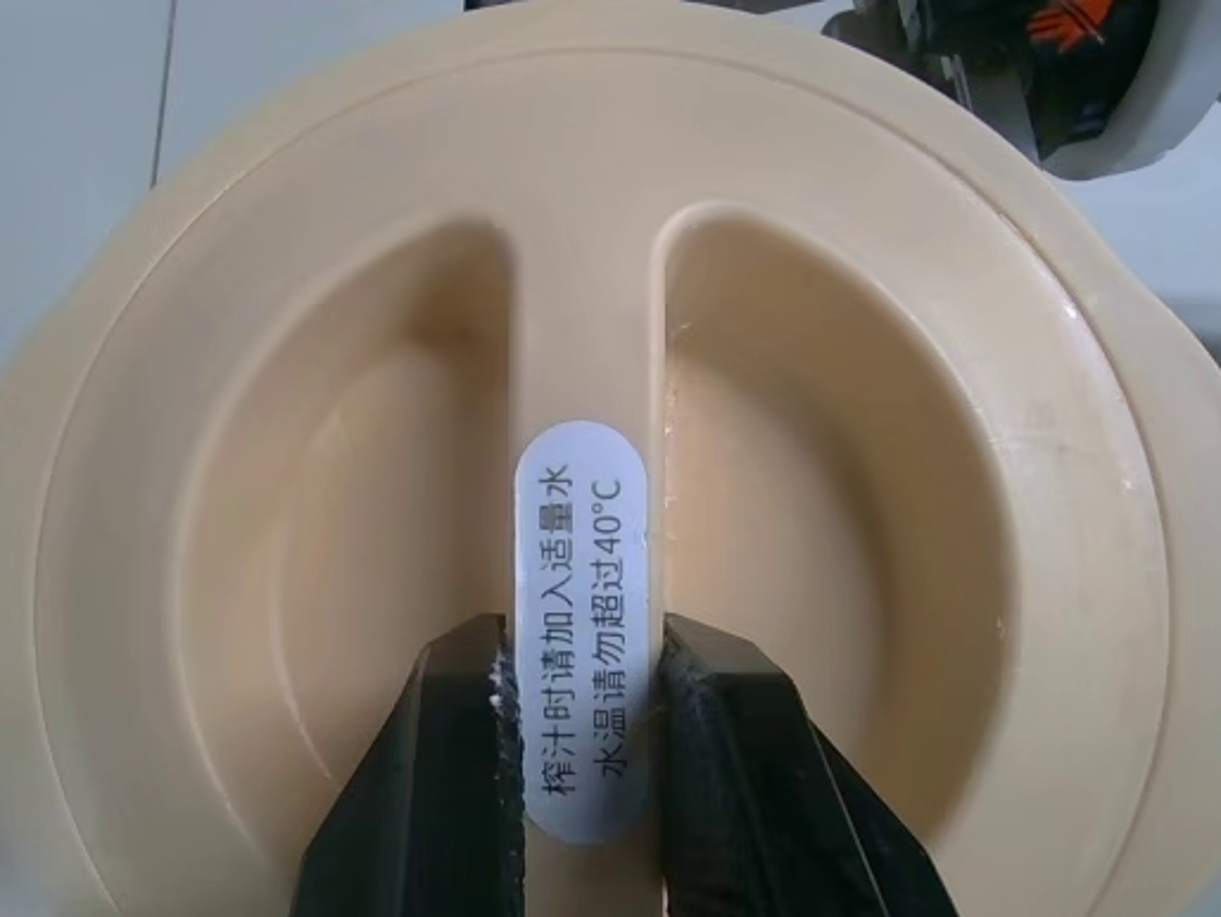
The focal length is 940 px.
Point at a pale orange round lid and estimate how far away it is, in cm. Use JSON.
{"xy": [941, 457], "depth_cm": 10.2}
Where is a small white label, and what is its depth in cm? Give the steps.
Pixel: (580, 481)
Opposite edges: (583, 421), (583, 842)
Apparent size = 842 - 421 = 421 px
Physical size ~ 4.1 cm
Distance from the camera = focal length * physical size / apparent size = 940 * 4.1 / 421 = 9.2 cm
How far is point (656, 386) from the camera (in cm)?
9.5
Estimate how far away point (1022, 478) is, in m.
0.097
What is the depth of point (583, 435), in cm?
9.3
